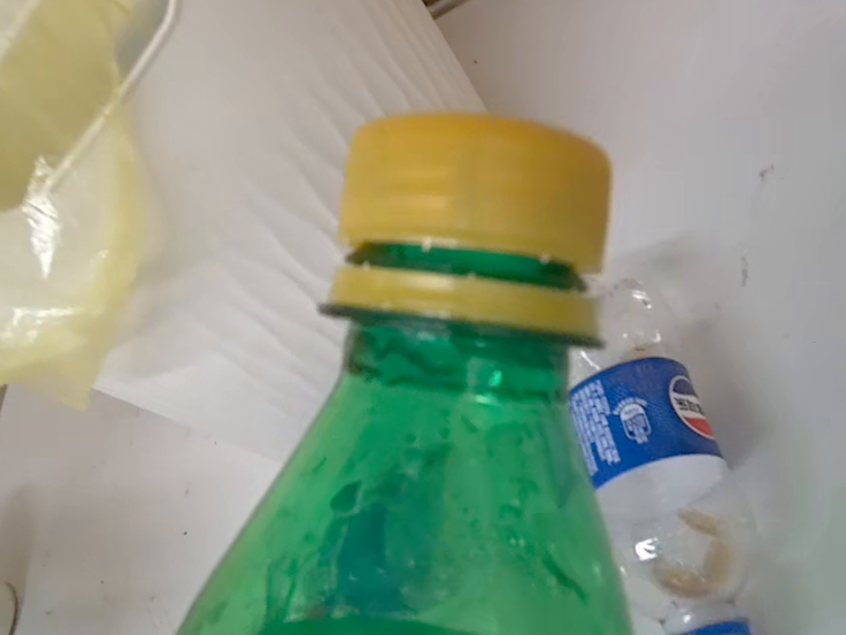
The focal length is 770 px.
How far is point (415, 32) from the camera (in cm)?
31.9
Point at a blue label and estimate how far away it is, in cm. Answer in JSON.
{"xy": [640, 419], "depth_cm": 28.7}
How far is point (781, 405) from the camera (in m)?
0.32
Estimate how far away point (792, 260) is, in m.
0.34
